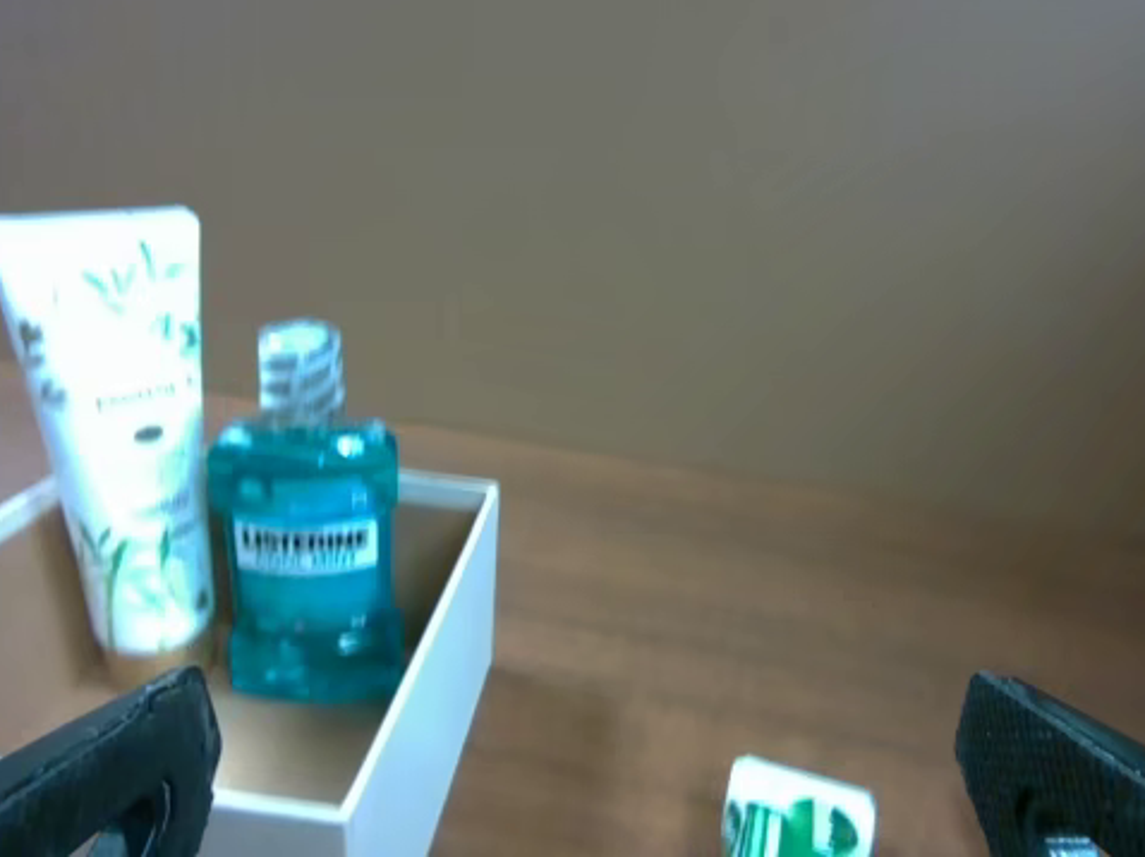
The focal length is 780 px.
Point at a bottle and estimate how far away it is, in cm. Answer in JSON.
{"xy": [305, 463], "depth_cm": 30.8}
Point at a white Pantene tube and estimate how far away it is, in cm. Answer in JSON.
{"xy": [97, 269], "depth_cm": 28.7}
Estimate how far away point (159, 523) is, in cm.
32.3
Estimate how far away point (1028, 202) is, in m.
0.527
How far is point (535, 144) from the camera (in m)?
0.564
